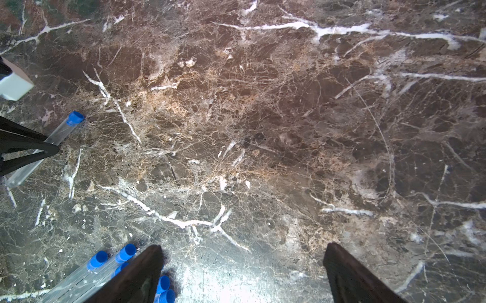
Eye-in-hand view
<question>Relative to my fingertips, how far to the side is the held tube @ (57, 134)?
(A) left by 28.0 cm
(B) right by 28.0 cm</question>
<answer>A</answer>
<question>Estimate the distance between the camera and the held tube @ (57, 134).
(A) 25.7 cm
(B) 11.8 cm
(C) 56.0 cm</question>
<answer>A</answer>
